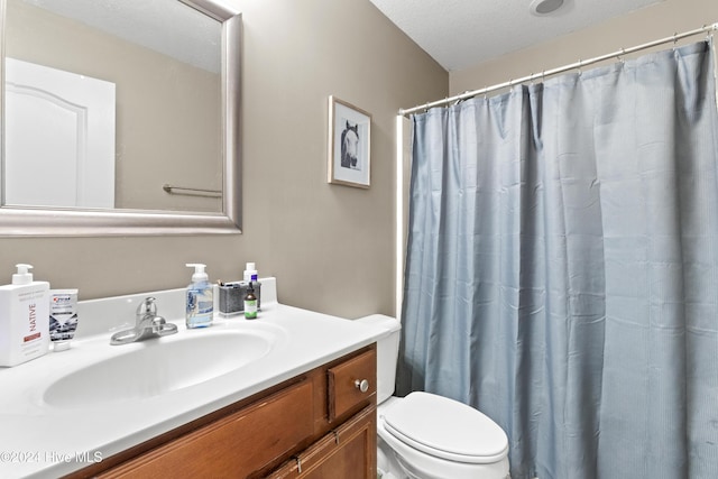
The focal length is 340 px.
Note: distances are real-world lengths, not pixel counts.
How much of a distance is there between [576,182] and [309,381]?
132 cm

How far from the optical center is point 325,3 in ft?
4.81

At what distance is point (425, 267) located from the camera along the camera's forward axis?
1820mm

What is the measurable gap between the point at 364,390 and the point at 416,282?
1.07m

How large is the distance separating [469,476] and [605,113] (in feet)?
4.65

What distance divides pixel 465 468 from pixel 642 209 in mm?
1113

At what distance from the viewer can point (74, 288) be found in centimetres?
81

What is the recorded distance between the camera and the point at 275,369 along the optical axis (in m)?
0.64

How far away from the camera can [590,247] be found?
137cm

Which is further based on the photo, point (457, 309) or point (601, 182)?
point (457, 309)

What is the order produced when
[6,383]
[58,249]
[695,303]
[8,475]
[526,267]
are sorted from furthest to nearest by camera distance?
[526,267], [695,303], [58,249], [6,383], [8,475]

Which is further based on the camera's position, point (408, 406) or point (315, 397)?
point (408, 406)

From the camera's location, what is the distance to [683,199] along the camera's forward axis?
3.96ft

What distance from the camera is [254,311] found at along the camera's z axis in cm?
101

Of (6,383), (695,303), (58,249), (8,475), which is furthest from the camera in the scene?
(695,303)

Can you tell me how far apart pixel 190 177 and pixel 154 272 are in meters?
0.30

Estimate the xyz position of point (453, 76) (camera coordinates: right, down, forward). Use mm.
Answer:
(665, -1141, 2377)

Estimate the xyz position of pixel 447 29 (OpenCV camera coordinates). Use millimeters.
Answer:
(493, -1174, 1896)

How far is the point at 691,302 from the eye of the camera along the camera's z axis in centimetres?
119

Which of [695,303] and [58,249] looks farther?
[695,303]

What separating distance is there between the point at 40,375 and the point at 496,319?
1574mm

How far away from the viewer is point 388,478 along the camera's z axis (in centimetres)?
130

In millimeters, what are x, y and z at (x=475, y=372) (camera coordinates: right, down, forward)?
(562, 646, 1639)
